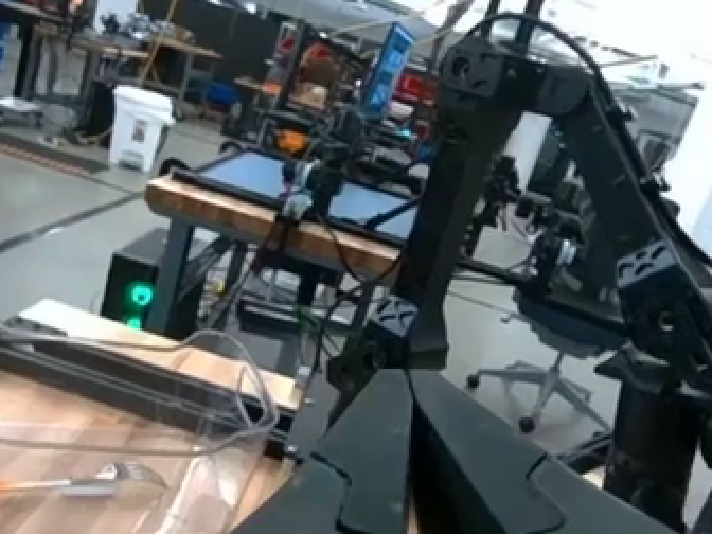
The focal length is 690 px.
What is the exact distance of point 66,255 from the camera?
3481 millimetres

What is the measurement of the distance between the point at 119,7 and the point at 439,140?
551.3cm

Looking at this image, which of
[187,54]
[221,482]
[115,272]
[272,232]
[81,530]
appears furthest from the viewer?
[187,54]

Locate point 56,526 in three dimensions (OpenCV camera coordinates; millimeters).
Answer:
(-215, 186, 483)

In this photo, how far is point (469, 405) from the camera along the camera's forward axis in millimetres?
90

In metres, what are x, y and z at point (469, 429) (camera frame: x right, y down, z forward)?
(0.014, 0.019, 0.082)

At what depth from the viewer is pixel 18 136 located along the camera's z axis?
532.6 centimetres

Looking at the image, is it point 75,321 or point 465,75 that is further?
point 75,321

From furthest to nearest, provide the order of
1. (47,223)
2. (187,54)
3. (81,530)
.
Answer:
(187,54)
(47,223)
(81,530)

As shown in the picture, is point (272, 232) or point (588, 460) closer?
point (588, 460)

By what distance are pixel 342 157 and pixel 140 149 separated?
3.72 m

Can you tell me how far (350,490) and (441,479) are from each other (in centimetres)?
1.9

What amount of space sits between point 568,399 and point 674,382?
302.1 centimetres

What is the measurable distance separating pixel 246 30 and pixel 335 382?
5.08 m

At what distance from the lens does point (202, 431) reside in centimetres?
65.6

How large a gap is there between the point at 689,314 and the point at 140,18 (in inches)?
220.13

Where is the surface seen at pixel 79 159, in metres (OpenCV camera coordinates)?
(-2.151, -0.830, 5.315)

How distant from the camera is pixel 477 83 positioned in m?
0.57

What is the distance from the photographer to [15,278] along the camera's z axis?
119.48 inches

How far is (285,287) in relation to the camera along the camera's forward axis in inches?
119.99

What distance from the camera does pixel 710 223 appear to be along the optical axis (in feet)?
16.63

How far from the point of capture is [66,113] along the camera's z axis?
5624 millimetres

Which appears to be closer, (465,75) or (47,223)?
(465,75)
